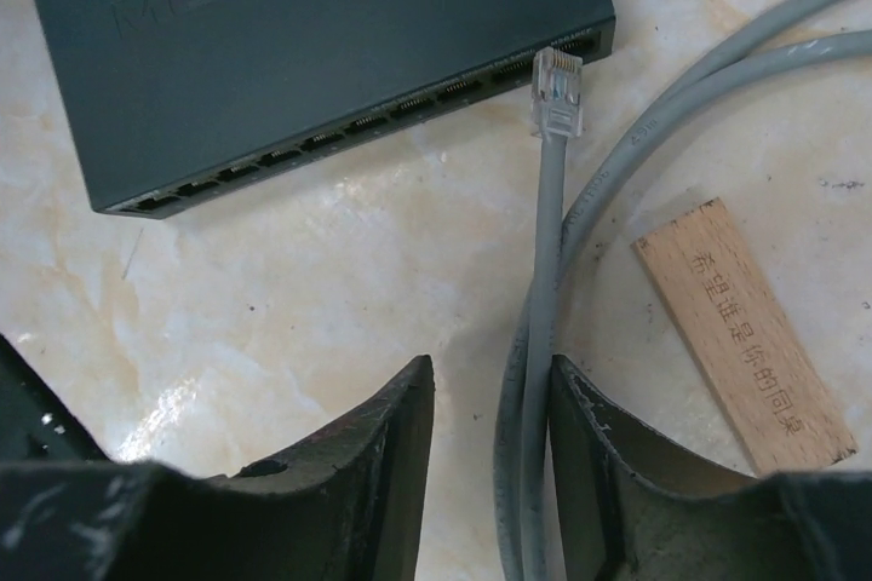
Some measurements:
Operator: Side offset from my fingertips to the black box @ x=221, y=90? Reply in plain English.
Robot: The side-to-side move that centers the gripper on the black box @ x=221, y=90 is 7.6 cm left.
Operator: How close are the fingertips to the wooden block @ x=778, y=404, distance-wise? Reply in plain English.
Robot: Straight-line range from the fingertips to the wooden block @ x=778, y=404: 7.6 cm.
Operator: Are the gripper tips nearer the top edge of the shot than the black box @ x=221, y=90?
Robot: No.
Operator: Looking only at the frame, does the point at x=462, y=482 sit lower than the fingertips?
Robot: Yes.
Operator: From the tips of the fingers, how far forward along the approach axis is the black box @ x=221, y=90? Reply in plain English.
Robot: Ignoring sideways offset, the black box @ x=221, y=90 is ahead of the fingertips along the approach axis by 5.8 cm.
